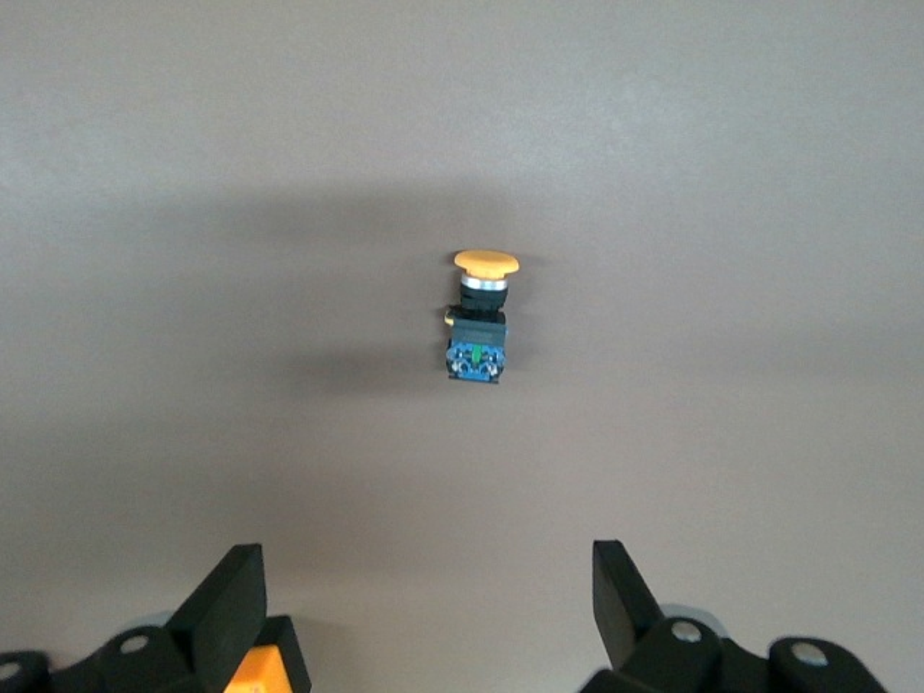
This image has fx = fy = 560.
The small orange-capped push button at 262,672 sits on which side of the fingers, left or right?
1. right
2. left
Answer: 2. left
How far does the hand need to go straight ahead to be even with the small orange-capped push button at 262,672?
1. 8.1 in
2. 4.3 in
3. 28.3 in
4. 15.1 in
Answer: 1. 8.1 in
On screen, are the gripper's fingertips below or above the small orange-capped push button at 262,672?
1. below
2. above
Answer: 2. above
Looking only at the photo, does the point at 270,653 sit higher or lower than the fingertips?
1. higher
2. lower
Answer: 2. lower
